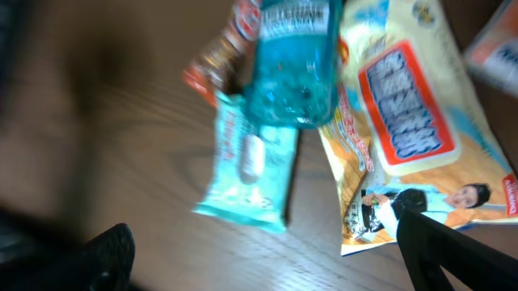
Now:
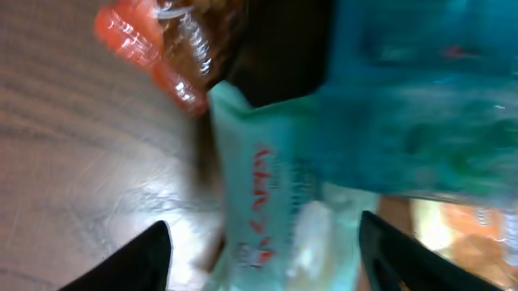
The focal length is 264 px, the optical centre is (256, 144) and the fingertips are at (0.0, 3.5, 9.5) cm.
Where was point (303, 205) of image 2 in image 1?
[248, 136]
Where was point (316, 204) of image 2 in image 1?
[254, 136]
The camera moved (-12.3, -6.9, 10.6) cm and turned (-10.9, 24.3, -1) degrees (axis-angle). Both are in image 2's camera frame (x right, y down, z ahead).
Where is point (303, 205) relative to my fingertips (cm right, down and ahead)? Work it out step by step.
Match in image 1: (248, 136)
Lens distortion: small
Corrected for the turn = (248, 136) rotated by (10.9, -24.3, 1) degrees = (125, 79)
Disparity in x = 125 - 303 = -178 px
Pixels from centre = 125 - 256 = -131 px
Depth = (focal length × move right - pixels from centre × move ahead) / disparity = (264 × (-12.3) - (-131) × 10.6) / (-178) = (-3247.2 - (-1388.6)) / (-178) = -1858.6 / (-178) = 10.4 cm
Right of the camera = (x - centre x) × depth / focal length = (303 - 256) × 10.4 / 264 = 1.9 cm
Down from the camera = (y - centre y) × depth / focal length = (205 - 144) × 10.4 / 264 = 2.4 cm
From the fingertips = (right, down, depth) - fingertips = (1.9, 2.4, 10.4) - (0.0, 3.5, 9.5) = (1.9, -1.1, 0.9) cm
Would the fingertips close on that exact spot? maybe
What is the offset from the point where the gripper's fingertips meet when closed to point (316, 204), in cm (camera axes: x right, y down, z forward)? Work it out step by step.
Match in image 1: (254, 136)
Lens distortion: small
Corrected for the turn = (254, 136) rotated by (10.9, -24.3, 1) degrees = (133, 79)
Disparity in x = 133 - 316 = -183 px
Pixels from centre = 133 - 256 = -123 px
Depth = (focal length × move right - pixels from centre × move ahead) / disparity = (264 × (-12.3) - (-123) × 10.6) / (-183) = (-3247.2 - (-1303.8)) / (-183) = -1943.4 / (-183) = 10.6 cm
Right of the camera = (x - centre x) × depth / focal length = (316 - 256) × 10.6 / 264 = 2.4 cm
Down from the camera = (y - centre y) × depth / focal length = (204 - 144) × 10.6 / 264 = 2.4 cm
From the fingertips = (right, down, depth) - fingertips = (2.4, 2.4, 10.6) - (0.0, 3.5, 9.5) = (2.4, -1.1, 1.1) cm
Would the fingertips close on that exact spot? no
